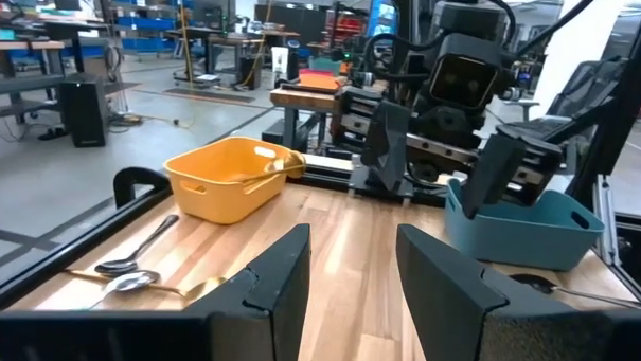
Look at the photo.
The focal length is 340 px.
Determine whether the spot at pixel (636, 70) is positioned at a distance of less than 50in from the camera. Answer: Yes
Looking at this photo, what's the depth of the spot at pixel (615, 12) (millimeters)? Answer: 3632mm
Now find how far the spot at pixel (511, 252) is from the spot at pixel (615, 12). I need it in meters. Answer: 4.698m
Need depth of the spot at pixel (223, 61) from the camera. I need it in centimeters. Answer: 566.5cm
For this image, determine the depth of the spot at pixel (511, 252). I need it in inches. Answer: 19.6in
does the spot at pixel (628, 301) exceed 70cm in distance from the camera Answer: No
